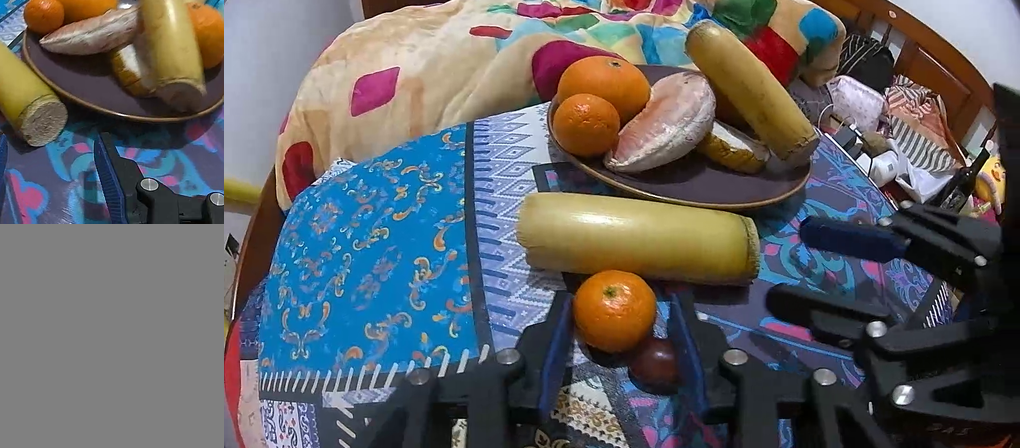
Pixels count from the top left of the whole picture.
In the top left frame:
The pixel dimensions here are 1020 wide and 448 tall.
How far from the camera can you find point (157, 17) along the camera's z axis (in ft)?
0.496

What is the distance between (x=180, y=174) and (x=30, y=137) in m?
0.100

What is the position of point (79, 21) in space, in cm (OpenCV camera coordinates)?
(-2.5, -7.5, 18.9)

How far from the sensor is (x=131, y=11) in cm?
17.8

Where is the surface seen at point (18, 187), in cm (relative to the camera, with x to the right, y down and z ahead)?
(-5.2, 4.6, 12.8)

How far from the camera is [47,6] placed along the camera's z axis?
0.185m

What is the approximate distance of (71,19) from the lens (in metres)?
0.209

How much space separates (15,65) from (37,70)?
0.016 m

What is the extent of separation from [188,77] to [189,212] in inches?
3.26

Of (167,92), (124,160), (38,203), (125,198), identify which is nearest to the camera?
(125,198)

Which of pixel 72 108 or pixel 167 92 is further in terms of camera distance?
pixel 72 108

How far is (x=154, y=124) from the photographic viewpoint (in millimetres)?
174

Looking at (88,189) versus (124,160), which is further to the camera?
(88,189)

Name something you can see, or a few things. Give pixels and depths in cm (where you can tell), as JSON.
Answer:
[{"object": "plate", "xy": [83, 92]}, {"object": "loose stalk", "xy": [13, 88], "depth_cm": 13.9}]

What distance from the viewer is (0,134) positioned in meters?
0.106

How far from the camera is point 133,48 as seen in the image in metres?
0.184

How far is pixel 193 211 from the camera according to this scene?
0.079 meters

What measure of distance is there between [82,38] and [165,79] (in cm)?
7.2
